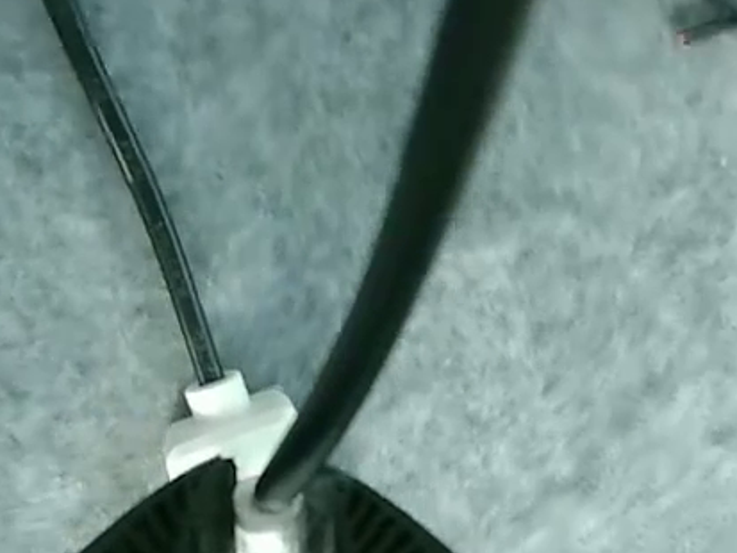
From where the picture was taken, the surface at (263, 40) is about 0.148 m away.
Measured in 3D, the distance from the surface at (314, 511) to the surface at (293, 548) is 0.008 m.
Checking the surface at (559, 523) against the surface at (184, 391), the farther from the camera turns out to be the surface at (559, 523).
Measured from the camera, the surface at (314, 511) is 0.113 m away.
